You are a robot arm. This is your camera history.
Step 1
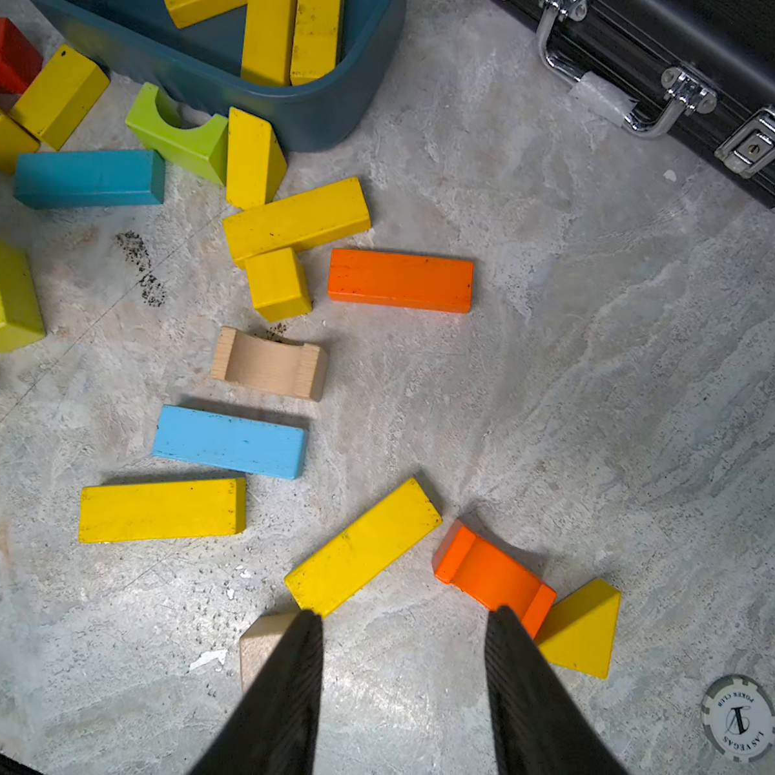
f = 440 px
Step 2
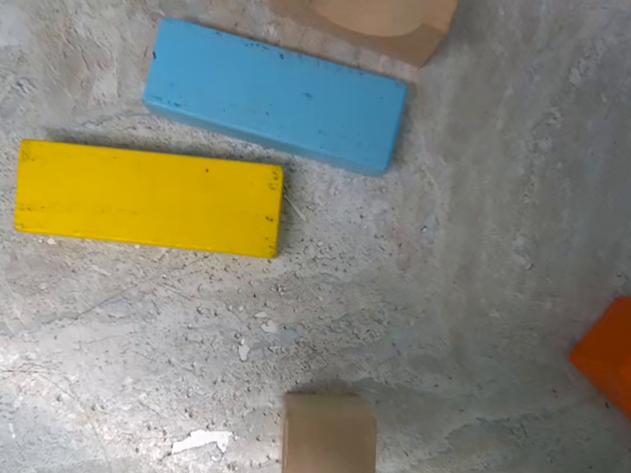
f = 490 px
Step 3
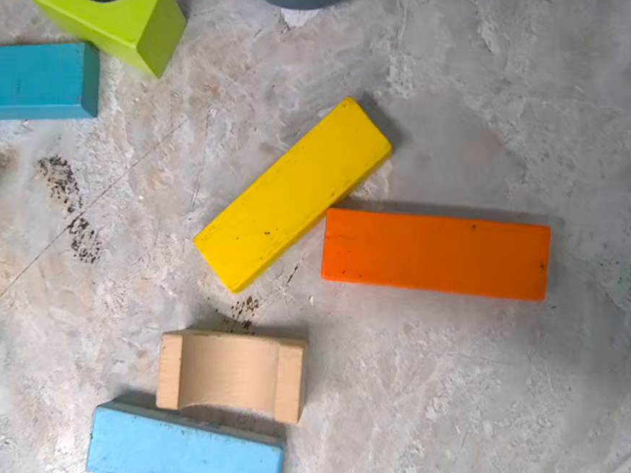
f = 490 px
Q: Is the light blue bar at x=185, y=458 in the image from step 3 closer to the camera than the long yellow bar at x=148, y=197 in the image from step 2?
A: nope
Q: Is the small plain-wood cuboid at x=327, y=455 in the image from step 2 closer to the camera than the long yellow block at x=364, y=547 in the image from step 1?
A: yep
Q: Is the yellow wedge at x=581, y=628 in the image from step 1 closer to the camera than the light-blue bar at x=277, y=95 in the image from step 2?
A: nope
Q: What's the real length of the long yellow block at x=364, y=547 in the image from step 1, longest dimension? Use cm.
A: 9.2
